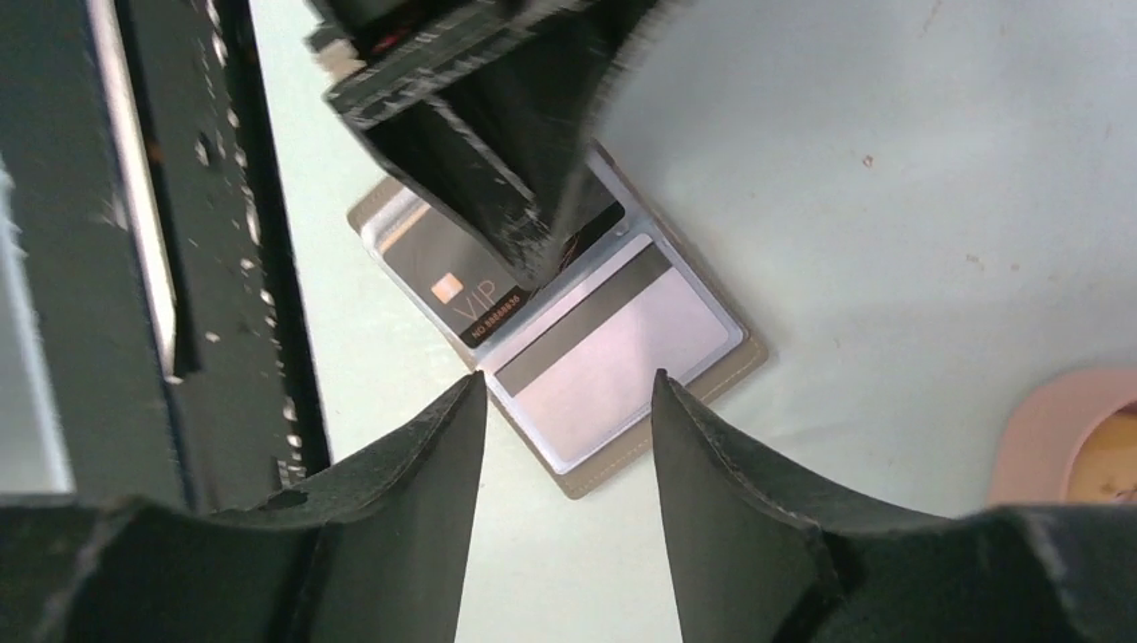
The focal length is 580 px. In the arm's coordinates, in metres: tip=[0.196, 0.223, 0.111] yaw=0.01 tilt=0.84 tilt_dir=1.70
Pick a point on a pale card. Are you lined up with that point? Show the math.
Pale card: pixel (610, 355)
Where the gripper would land if lowered vertically: (597, 350)
Error right in the picture ≈ 0.005 m
Error up in the picture ≈ -0.002 m
Picture right, in the arm's axes = (cos(yaw), sin(yaw)) = (cos(0.01), sin(0.01)) = (1.000, 0.010)
Picture up, in the arm's axes = (-sin(yaw), cos(yaw)) = (-0.010, 1.000)
Move = error right * picture right + error up * picture up = 0.005 * (1.000, 0.010) + (-0.002) * (-0.010, 1.000) = (0.005, -0.002) m
Target = tip + move = (0.196, 0.223) + (0.005, -0.002) = (0.201, 0.221) m
Distance to move = sqrt(0.005^2 + (-0.002)^2) = 0.005 m
Lined up (within 0.02 m)? 0.005 < 0.02, so yes
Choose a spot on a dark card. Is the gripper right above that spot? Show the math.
Dark card: pixel (443, 288)
Where the gripper would land if lowered vertically: (597, 350)
Error right in the picture ≈ -0.062 m
Error up in the picture ≈ 0.025 m
Picture right, in the arm's axes = (cos(yaw), sin(yaw)) = (cos(0.01), sin(0.01)) = (1.000, 0.010)
Picture up, in the arm's axes = (-sin(yaw), cos(yaw)) = (-0.010, 1.000)
Move = error right * picture right + error up * picture up = -0.062 * (1.000, 0.010) + 0.025 * (-0.010, 1.000) = (-0.062, 0.024) m
Target = tip + move = (0.196, 0.223) + (-0.062, 0.024) = (0.134, 0.247) m
Distance to move = sqrt((-0.062)^2 + 0.024^2) = 0.066 m
Lined up (within 0.02 m)? 0.066 >= 0.02, so no
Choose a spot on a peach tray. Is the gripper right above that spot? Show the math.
Peach tray: pixel (1059, 436)
Where the gripper would land if lowered vertically: (597, 350)
Error right in the picture ≈ 0.161 m
Error up in the picture ≈ -0.027 m
Picture right, in the arm's axes = (cos(yaw), sin(yaw)) = (cos(0.01), sin(0.01)) = (1.000, 0.010)
Picture up, in the arm's axes = (-sin(yaw), cos(yaw)) = (-0.010, 1.000)
Move = error right * picture right + error up * picture up = 0.161 * (1.000, 0.010) + (-0.027) * (-0.010, 1.000) = (0.161, -0.025) m
Target = tip + move = (0.196, 0.223) + (0.161, -0.025) = (0.357, 0.198) m
Distance to move = sqrt(0.161^2 + (-0.025)^2) = 0.163 m
Lined up (within 0.02 m)? 0.163 >= 0.02, so no
